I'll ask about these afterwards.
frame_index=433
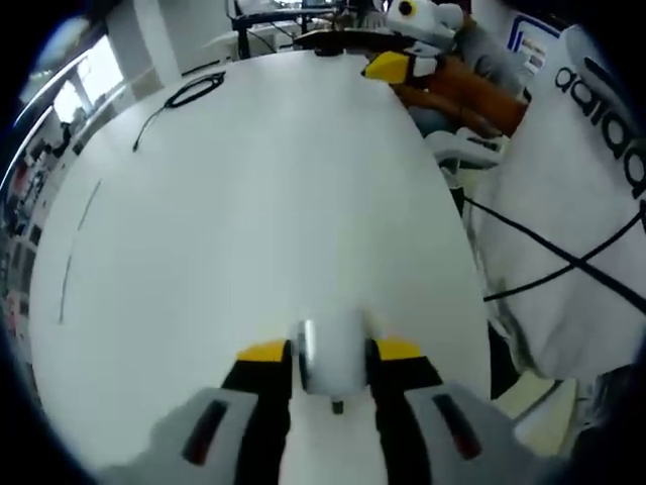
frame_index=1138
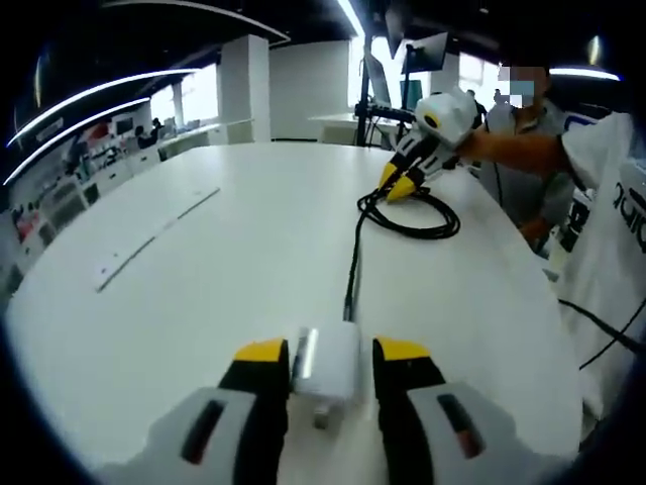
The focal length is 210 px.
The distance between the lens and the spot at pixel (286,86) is 405.9 centimetres.
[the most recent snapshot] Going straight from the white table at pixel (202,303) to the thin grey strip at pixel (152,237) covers 17.8 centimetres.
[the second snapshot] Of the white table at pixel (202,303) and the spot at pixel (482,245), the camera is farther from the spot at pixel (482,245).
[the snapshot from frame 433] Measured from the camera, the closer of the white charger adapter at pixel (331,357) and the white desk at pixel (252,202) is the white charger adapter.
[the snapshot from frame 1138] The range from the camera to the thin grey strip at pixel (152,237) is 23.9 centimetres.
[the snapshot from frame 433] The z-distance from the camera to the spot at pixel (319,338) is 9.1 centimetres.
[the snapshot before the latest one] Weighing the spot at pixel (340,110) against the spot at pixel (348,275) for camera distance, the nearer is the spot at pixel (348,275).
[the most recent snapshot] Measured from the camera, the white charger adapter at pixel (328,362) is 8.7 centimetres away.
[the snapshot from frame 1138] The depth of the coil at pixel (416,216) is 28.8 centimetres.
